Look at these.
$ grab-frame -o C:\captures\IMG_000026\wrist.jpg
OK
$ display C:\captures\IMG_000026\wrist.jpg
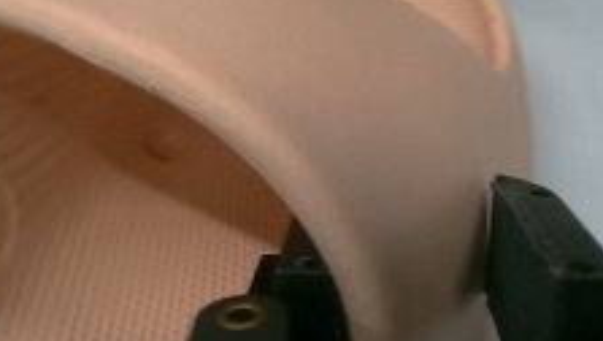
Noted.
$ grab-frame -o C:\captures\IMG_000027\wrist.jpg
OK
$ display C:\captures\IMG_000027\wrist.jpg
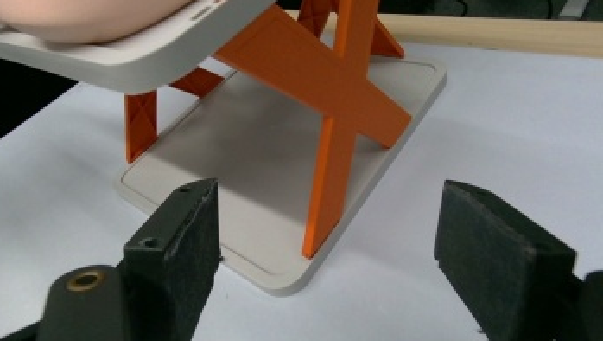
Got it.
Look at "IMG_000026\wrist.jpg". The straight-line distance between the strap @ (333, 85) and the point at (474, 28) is 90 mm.
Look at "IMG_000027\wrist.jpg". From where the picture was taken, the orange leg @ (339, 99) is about 214 mm away.
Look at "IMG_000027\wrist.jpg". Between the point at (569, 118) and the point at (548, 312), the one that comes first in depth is the point at (548, 312).
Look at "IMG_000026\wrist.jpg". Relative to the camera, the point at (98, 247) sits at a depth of 114 mm.
